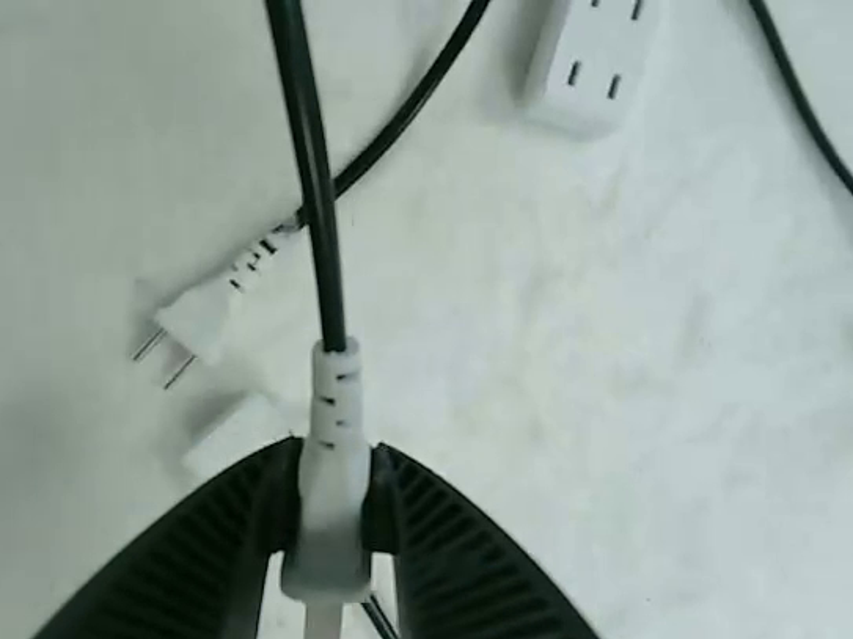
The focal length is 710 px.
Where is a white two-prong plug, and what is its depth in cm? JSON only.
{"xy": [324, 533], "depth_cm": 12.2}
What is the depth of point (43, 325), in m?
0.220
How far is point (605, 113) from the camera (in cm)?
20.1
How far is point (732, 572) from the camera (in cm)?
23.5
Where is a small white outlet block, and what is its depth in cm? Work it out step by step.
Location: (228, 435)
Opposite edges: (185, 461), (276, 409)
Apparent size = sqrt((276 - 185)**2 + (461 - 409)**2) = 105 px
Physical size ~ 3.4 cm
Depth = focal length * physical size / apparent size = 710 * 3.4 / 105 = 23.0 cm
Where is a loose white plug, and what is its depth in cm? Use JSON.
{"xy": [195, 330], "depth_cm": 21.1}
